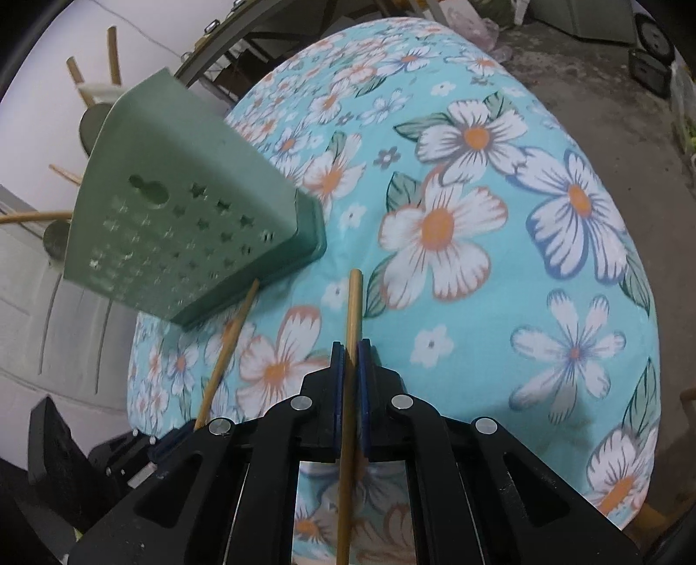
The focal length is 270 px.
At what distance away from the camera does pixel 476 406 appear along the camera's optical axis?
0.276ft

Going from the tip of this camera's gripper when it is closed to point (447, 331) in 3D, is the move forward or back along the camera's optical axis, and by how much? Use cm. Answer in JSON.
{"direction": "back", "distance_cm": 3.0}

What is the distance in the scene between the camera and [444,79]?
147mm

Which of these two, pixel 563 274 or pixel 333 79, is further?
pixel 333 79

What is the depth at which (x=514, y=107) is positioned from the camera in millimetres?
112

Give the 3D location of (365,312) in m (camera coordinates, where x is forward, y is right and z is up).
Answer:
(0.123, 0.004, -0.012)

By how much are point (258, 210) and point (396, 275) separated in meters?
0.074

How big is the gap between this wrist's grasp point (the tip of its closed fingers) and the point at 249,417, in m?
0.077

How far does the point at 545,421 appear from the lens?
0.227ft

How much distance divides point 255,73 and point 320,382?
182.3 cm

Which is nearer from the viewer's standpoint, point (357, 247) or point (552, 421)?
point (552, 421)

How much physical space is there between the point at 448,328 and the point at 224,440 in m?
0.087

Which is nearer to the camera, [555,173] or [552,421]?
[552,421]

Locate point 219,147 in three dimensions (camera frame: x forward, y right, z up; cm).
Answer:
(10.4, -6.5, 6.6)

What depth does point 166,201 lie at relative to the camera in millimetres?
100

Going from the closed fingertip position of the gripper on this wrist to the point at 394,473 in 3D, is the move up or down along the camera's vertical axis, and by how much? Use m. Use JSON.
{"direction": "down", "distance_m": 0.041}

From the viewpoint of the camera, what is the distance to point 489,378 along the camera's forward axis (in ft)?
0.280

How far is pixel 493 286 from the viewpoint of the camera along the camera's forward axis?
95 millimetres

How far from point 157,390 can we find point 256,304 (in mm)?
191

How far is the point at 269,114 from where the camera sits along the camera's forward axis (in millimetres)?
303

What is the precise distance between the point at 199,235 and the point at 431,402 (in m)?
0.139

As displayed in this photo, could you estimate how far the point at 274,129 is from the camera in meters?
0.266

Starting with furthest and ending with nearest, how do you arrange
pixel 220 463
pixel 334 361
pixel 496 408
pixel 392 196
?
pixel 392 196 → pixel 334 361 → pixel 496 408 → pixel 220 463

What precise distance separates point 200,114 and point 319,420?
0.143 meters

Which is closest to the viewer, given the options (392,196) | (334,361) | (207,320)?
(334,361)

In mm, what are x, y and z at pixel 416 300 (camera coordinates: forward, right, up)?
(111, 26, -6)

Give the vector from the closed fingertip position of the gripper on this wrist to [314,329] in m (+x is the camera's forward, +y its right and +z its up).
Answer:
(0.005, -0.022, 0.014)
